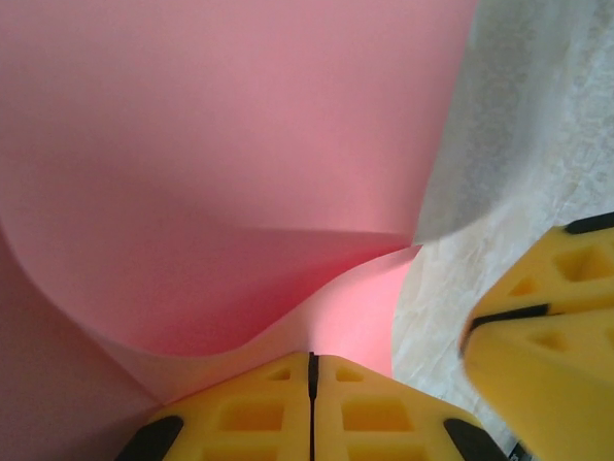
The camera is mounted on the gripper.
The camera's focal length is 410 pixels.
Say the depth of the spot at (x=138, y=424).
Options: 66mm | 36mm
=> 66mm
Say the depth of the spot at (x=397, y=298).
Options: 119mm | 36mm | 218mm | 65mm
=> 119mm
Say the depth of the spot at (x=407, y=179).
Options: 68mm | 102mm
=> 102mm
